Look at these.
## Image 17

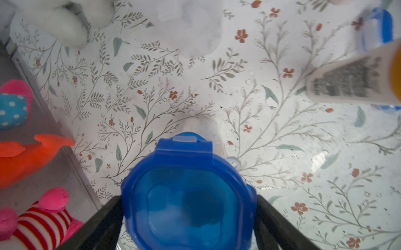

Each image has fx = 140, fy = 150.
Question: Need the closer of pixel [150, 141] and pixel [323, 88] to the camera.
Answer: pixel [323, 88]

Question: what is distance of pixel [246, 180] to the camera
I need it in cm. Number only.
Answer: 21.9

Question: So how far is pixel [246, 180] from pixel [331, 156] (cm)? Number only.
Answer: 11.1

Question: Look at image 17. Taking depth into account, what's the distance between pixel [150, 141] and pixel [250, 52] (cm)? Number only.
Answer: 20.9

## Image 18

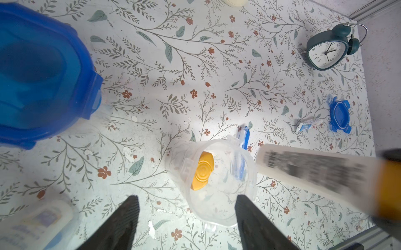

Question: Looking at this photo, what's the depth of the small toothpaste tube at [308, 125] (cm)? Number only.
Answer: 36.5

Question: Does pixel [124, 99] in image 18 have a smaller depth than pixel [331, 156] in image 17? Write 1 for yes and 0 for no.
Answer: 0

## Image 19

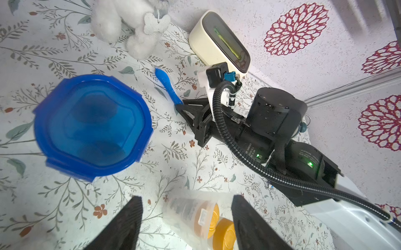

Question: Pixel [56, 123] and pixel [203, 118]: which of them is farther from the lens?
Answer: pixel [203, 118]

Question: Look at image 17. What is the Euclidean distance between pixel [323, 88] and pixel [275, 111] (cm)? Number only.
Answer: 5.5

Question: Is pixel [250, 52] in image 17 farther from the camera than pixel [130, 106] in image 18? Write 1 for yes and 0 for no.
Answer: 0

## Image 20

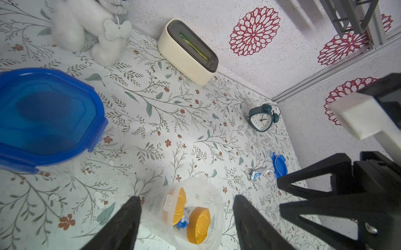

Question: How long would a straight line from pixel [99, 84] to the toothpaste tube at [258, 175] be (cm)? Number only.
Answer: 49.4

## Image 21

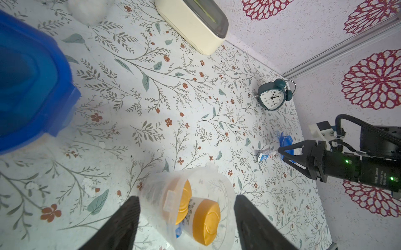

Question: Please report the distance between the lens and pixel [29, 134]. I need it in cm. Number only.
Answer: 8.2

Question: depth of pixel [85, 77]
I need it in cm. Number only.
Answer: 22.4

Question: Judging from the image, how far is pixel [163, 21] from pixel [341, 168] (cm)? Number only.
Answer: 52.6

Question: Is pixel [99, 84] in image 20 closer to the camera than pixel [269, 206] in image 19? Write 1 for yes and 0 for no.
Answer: 0

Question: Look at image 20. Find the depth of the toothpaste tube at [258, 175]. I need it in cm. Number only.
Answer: 45.1

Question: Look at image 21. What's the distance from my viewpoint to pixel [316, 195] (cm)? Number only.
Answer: 56.1

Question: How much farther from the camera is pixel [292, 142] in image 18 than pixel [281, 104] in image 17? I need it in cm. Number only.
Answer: 16.9

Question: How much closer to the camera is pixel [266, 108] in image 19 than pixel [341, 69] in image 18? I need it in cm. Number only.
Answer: 26.9

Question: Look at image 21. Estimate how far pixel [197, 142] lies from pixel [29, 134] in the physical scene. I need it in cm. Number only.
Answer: 25.5

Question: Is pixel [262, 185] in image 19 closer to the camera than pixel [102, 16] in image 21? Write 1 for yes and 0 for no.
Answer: 0

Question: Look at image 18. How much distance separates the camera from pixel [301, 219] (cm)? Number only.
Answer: 34.9

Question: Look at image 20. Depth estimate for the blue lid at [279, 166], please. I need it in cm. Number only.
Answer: 55.4

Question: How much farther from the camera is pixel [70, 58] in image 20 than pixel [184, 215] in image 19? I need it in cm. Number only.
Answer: 8.2

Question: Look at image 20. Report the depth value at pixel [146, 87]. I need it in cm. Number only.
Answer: 35.2

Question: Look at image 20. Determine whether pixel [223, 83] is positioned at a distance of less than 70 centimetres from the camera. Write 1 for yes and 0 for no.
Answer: 1

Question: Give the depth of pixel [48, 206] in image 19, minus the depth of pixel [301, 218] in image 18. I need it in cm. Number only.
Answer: -16.3

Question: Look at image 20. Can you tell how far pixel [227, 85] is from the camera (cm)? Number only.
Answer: 57.0

